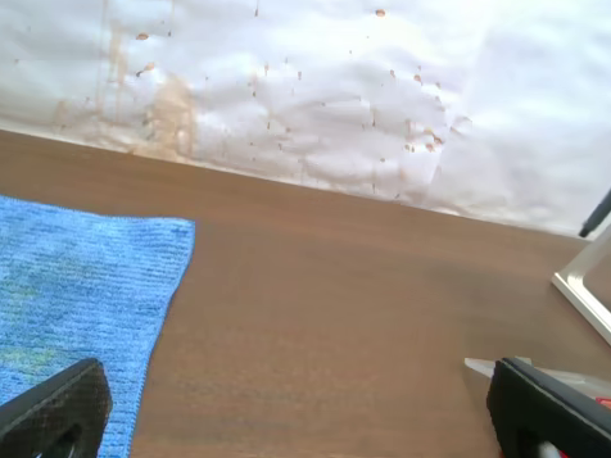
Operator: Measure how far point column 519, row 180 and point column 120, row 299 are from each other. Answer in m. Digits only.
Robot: 0.592
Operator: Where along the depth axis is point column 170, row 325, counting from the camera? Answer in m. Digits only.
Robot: 0.328
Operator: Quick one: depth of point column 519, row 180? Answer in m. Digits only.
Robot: 0.653
